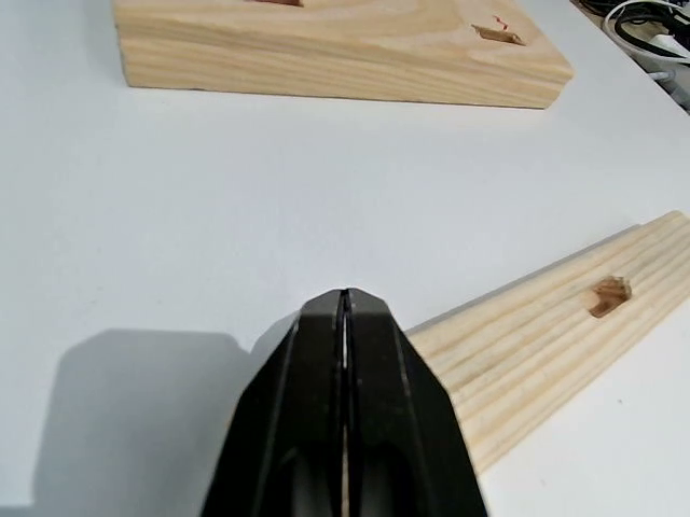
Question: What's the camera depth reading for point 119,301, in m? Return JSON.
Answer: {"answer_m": 0.090}

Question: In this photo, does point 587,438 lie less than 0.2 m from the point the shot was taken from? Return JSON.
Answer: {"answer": true}

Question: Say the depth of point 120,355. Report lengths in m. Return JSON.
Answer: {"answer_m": 0.084}

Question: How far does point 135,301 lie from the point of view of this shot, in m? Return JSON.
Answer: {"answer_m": 0.091}

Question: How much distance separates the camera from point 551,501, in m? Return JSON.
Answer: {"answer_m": 0.100}

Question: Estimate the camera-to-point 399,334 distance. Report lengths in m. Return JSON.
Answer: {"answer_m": 0.078}

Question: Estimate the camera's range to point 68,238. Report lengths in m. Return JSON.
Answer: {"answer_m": 0.094}

